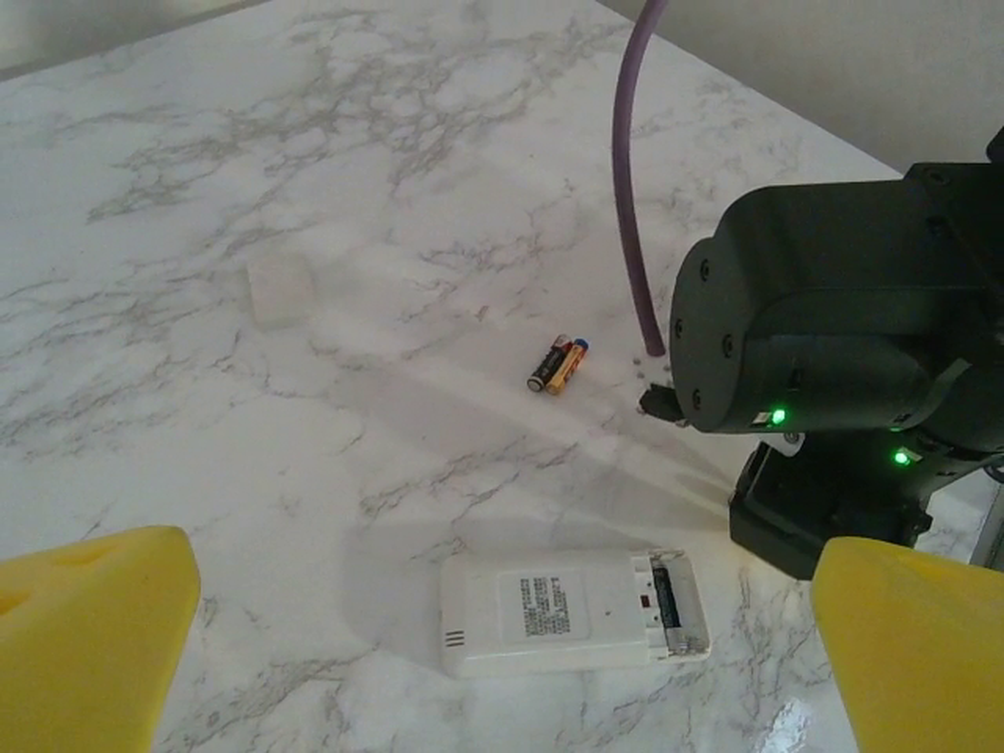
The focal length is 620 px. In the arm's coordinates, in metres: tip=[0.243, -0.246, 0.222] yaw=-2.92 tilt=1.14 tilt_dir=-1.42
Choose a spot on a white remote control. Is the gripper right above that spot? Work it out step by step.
White remote control: pixel (565, 604)
Spot straight below the gripper: (434, 719)
Offset right in the image ≈ 0.057 m
Offset up in the image ≈ 0.047 m
Image right, in the arm's axes = (cos(yaw), sin(yaw)) = (cos(-2.92), sin(-2.92)) = (-0.976, -0.220)
Image up, in the arm's axes = (-sin(yaw), cos(yaw)) = (0.220, -0.976)
Move = offset right · image right + offset up · image up = 0.057 · (-0.976, -0.220) + 0.047 · (0.220, -0.976) = (-0.045, -0.058) m
Goal = tip + move = (0.243, -0.246) + (-0.045, -0.058) = (0.198, -0.304) m
Length of the move = √((-0.045)² + (-0.058)²) = 0.073 m
Lined up (within 0.02 m)? 0.073 ≥ 0.02, so no
